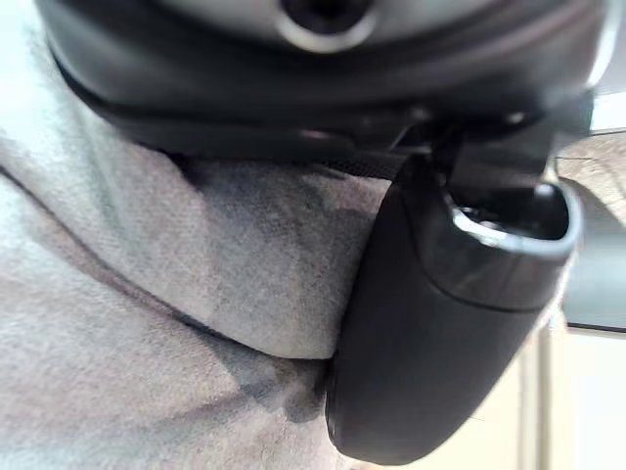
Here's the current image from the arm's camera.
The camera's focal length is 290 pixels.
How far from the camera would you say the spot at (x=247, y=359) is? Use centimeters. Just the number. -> 7.7
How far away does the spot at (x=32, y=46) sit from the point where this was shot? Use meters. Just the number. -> 0.073
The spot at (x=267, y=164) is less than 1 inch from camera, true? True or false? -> False
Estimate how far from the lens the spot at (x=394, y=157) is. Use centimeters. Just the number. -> 6.3
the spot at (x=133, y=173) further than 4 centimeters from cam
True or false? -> True
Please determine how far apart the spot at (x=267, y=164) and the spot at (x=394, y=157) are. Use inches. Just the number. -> 1.1
